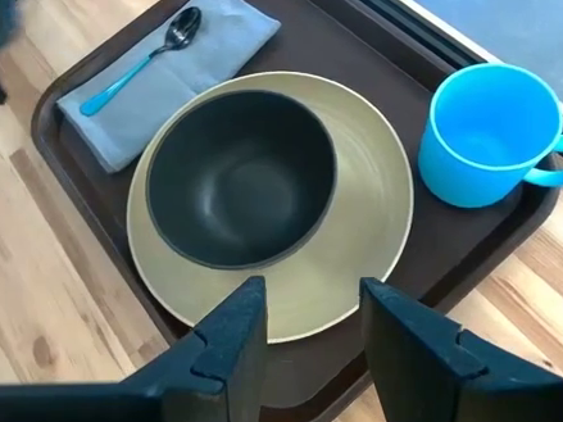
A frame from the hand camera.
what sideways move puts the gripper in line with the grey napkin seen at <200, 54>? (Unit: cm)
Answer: Left: 10.0 cm.
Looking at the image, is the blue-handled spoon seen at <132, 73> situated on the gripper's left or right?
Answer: Left.
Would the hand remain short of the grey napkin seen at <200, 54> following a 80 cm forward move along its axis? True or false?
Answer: False.
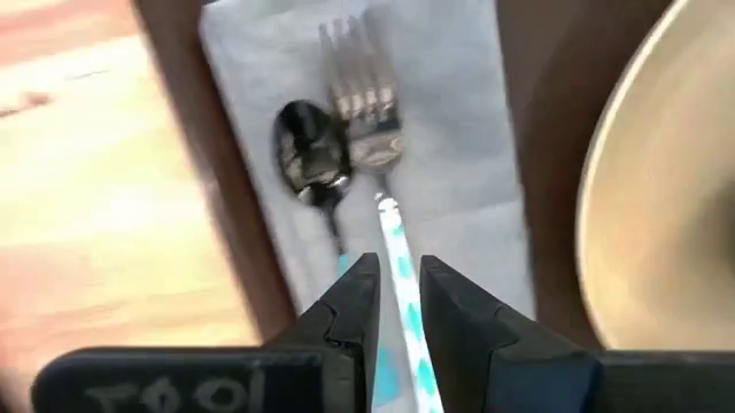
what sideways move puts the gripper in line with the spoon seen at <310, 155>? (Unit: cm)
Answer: Left: 3.6 cm.
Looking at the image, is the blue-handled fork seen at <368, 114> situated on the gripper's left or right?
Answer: Left.
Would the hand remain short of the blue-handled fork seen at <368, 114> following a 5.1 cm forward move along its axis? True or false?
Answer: True.
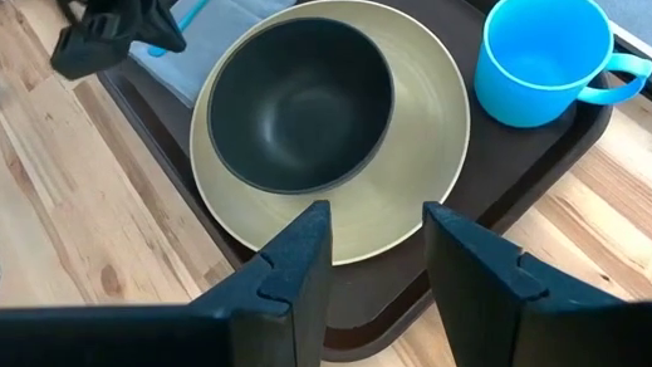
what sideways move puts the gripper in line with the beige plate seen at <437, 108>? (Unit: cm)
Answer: Right: 7.1 cm.
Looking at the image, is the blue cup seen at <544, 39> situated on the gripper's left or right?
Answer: Right.
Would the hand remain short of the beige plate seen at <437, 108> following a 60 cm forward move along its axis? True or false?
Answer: False.
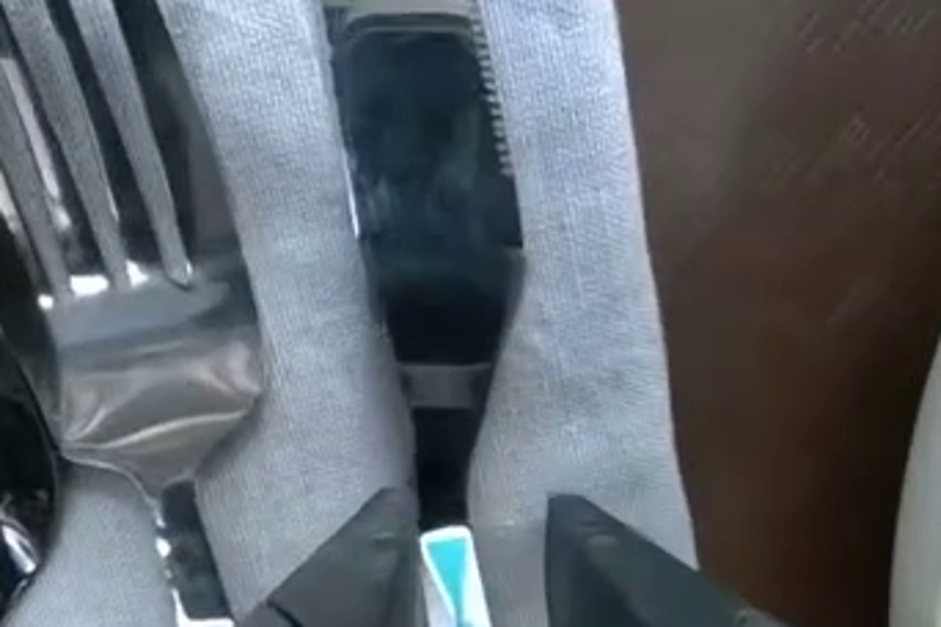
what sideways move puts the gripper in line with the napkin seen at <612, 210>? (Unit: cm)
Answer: Right: 1.3 cm.
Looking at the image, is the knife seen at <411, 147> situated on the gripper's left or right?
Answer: Left.
